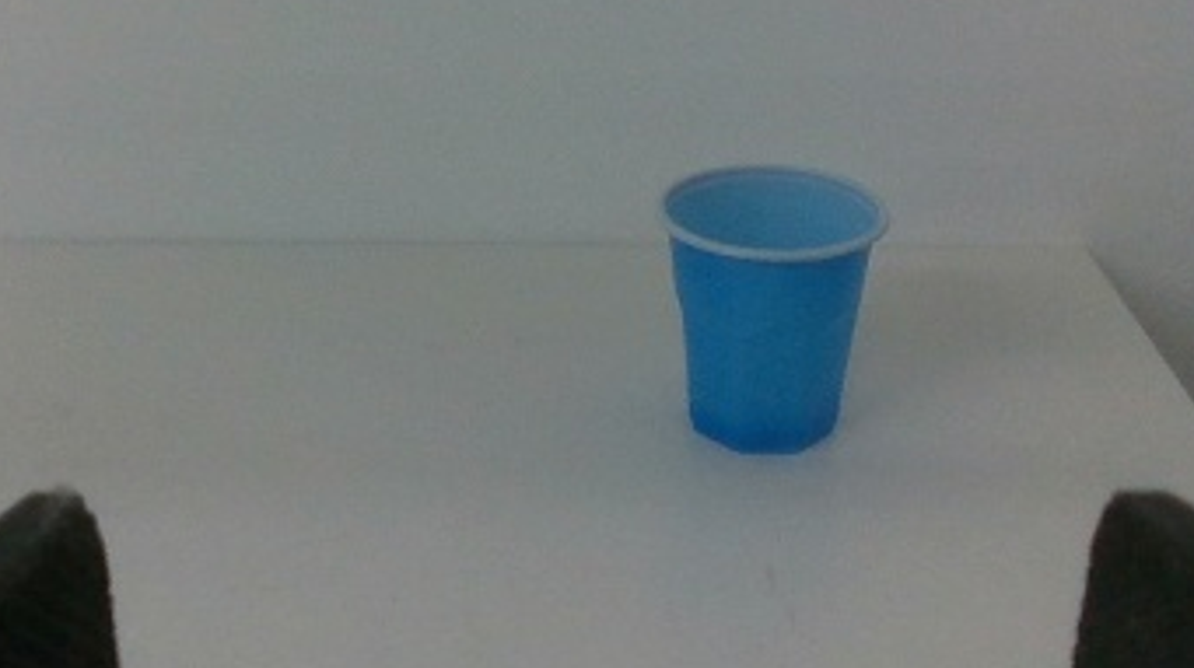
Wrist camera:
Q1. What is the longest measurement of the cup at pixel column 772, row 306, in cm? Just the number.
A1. 9.2

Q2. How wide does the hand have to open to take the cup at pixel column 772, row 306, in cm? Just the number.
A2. 5.3

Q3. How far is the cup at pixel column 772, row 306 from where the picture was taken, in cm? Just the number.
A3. 47.3

